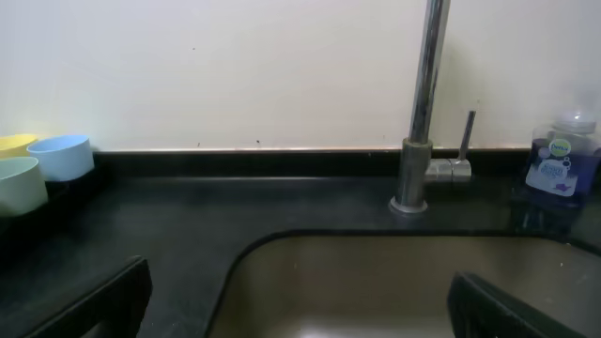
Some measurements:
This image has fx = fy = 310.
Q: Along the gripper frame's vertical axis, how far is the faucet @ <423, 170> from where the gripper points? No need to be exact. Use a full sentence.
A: The gripper's vertical error to the faucet @ <423, 170>, expressed in its own frame, is 11 centimeters down.
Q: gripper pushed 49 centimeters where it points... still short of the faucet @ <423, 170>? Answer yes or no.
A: No.
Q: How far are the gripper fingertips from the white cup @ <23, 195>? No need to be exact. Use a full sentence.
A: The distance separating the white cup @ <23, 195> from the fingertips is 44 centimeters.
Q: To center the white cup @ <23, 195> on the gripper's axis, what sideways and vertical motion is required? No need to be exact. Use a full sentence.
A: Aligning the claw with the white cup @ <23, 195> in the gripper's own frame takes 34 centimeters to the left and 13 centimeters down.
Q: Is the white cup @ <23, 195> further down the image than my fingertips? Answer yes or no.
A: No.
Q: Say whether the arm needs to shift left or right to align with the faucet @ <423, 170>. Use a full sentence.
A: The faucet @ <423, 170> is positioned to the gripper's right.
